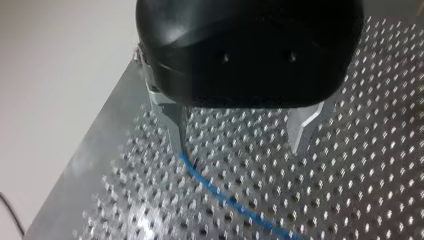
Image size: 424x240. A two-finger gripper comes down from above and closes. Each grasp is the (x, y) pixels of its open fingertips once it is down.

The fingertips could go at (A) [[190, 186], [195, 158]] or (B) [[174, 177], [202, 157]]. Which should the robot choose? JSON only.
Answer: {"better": "B", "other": "slips"}

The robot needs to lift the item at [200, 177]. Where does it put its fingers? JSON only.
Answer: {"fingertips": [[181, 181], [204, 161]]}

